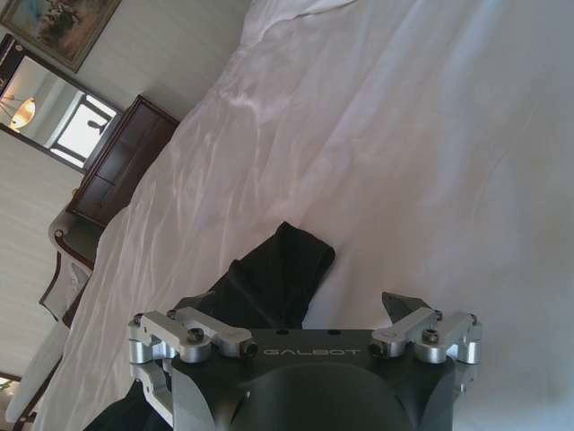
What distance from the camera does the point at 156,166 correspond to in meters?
1.481

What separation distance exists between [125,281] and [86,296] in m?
0.408

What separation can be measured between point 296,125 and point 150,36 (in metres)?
3.278

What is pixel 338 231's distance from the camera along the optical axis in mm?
319

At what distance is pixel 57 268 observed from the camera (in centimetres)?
346.7

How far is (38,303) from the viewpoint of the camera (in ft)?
11.762

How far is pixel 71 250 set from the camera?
2.830 metres

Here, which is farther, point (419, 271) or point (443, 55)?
point (443, 55)

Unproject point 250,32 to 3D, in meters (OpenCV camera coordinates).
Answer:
(-0.120, -0.685, 1.289)

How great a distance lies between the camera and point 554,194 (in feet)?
0.616

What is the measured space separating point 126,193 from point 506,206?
3232mm

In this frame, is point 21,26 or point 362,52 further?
point 21,26

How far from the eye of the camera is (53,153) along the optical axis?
3153 millimetres

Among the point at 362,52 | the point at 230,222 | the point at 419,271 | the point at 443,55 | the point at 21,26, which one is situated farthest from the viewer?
the point at 21,26

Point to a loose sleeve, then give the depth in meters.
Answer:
[291,260], 0.327 meters

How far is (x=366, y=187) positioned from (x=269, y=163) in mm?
220

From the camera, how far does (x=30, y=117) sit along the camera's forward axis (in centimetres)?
303.0

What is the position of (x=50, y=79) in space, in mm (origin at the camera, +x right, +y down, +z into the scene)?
(-1991, -1192, 2985)
